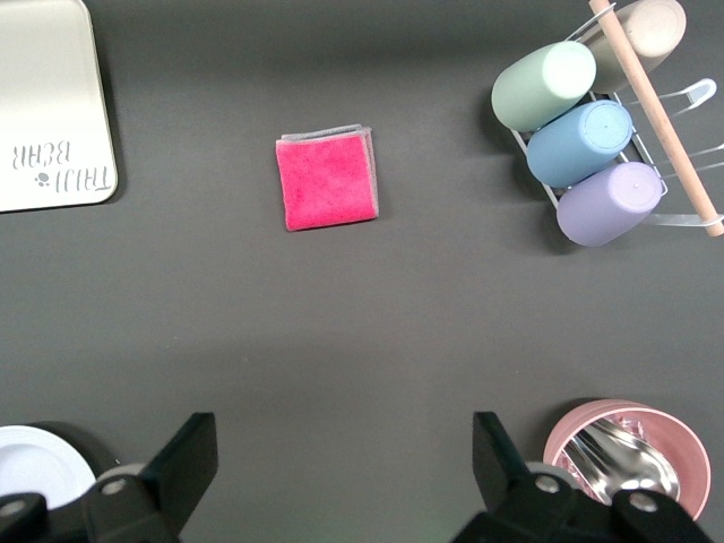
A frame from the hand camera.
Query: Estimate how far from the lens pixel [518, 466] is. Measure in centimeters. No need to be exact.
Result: 11 centimeters
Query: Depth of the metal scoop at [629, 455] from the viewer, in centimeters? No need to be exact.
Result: 58 centimeters
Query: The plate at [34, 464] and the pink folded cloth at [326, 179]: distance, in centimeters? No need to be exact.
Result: 60 centimeters
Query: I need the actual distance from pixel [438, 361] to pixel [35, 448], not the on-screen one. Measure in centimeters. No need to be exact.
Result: 59 centimeters
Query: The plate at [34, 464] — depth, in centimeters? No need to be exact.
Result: 64 centimeters
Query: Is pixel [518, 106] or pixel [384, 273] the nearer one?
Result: pixel [518, 106]
